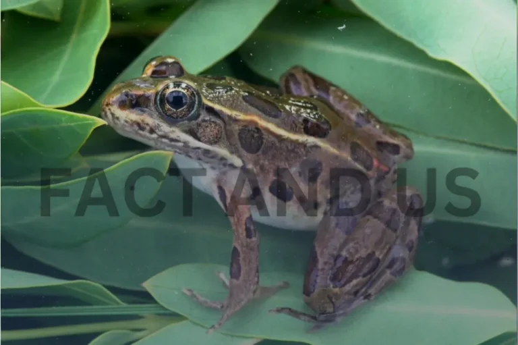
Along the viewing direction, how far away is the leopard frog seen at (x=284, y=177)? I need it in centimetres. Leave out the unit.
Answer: 16.9
